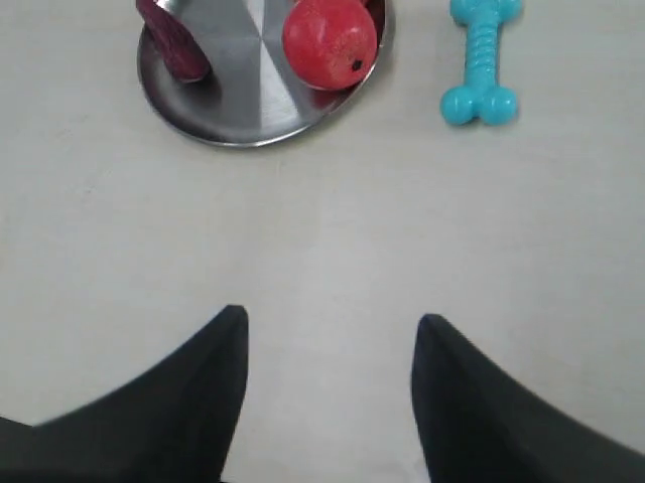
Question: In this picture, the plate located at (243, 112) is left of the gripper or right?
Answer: For the plate located at (243, 112), it's left.

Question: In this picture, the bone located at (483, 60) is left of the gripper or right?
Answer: For the bone located at (483, 60), it's right.

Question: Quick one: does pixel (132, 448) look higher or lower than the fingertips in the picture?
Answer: Pixel (132, 448) is lower in the picture.

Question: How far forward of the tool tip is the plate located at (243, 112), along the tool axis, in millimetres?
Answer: About 386 mm along the axis.

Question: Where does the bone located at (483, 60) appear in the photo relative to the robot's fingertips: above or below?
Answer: In the photo, the bone located at (483, 60) is above the robot's fingertips.

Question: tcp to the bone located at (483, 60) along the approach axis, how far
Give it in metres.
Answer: 0.334 m from the fingertips.

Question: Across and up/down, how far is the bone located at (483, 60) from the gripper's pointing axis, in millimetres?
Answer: You'd move 137 mm right and 54 mm up.

